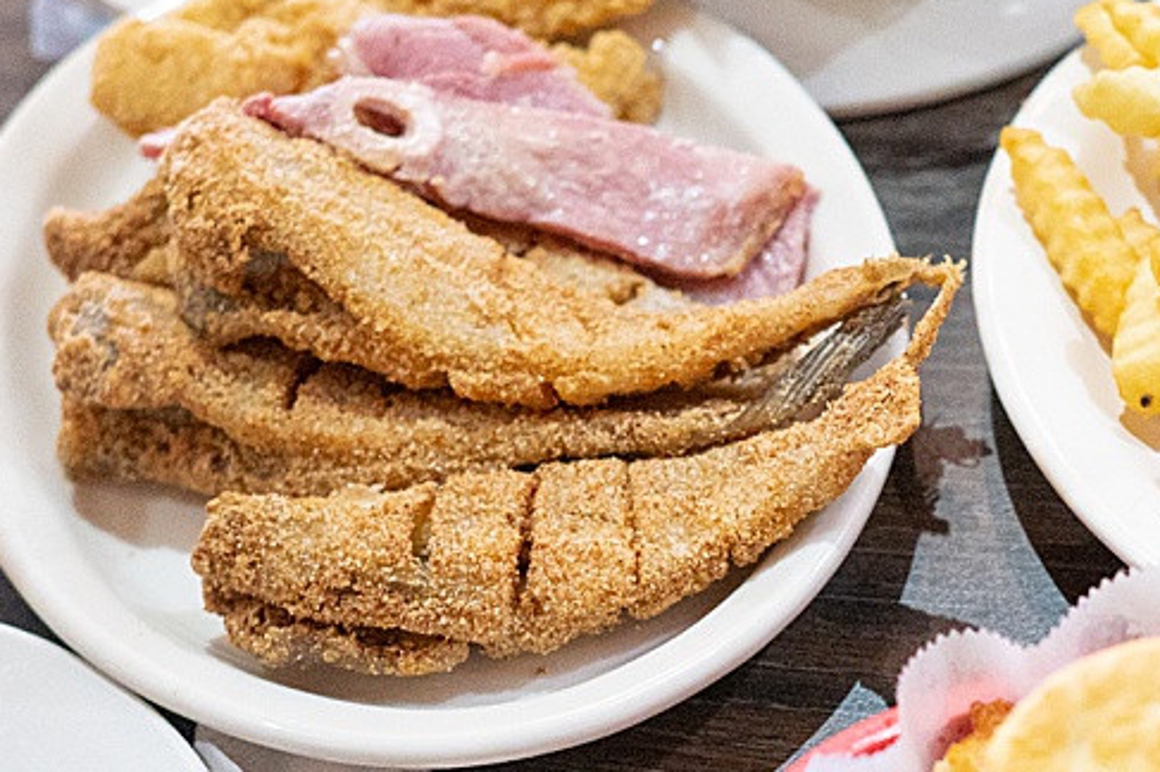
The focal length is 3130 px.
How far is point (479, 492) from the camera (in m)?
0.746
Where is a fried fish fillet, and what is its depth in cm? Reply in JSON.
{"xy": [327, 411], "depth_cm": 76.4}
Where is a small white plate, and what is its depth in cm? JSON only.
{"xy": [151, 532], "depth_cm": 78.6}
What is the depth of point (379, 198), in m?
0.772
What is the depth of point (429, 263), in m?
0.761
